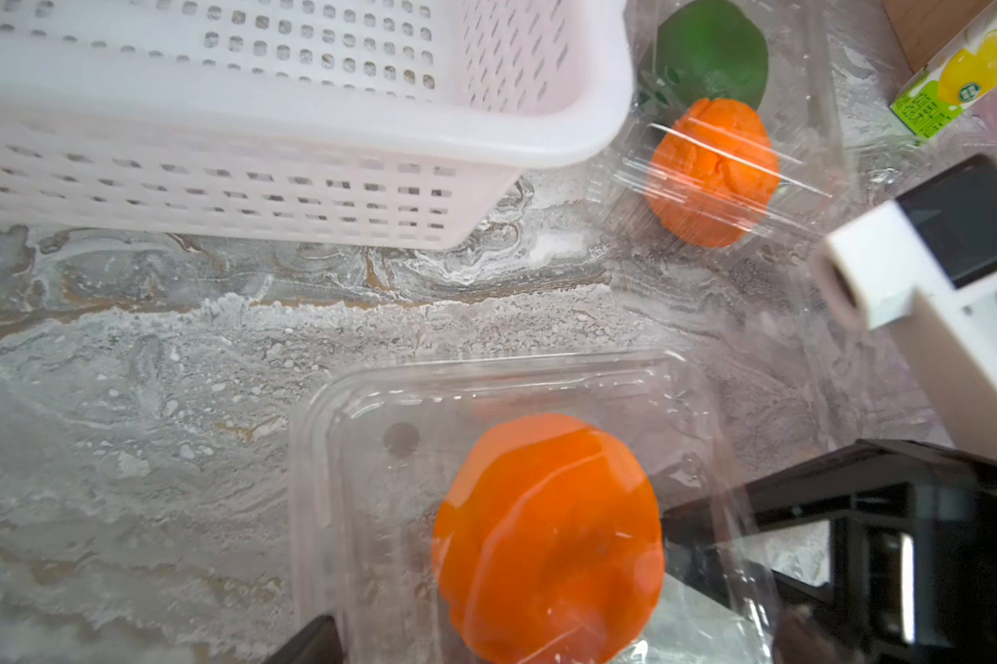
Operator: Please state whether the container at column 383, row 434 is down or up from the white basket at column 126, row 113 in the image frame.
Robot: Down.
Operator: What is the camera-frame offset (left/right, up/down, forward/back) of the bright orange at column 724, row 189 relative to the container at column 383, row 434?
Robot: Right by 152 mm / up by 108 mm / forward by 32 mm.
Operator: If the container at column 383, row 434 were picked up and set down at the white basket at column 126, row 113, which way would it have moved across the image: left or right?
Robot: Left.
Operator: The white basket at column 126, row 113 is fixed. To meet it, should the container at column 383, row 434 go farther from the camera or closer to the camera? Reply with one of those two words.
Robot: Closer.
